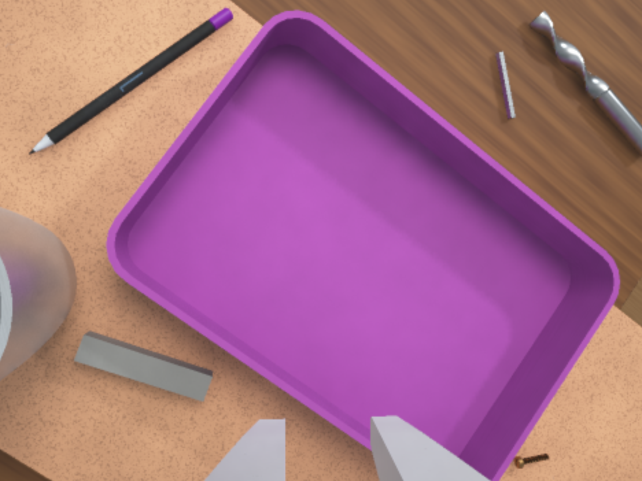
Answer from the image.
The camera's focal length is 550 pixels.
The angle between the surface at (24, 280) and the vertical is 0°.
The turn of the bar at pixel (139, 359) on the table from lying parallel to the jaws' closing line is 21°.
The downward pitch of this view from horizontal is 79°.
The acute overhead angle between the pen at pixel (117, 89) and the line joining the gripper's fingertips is 37°.
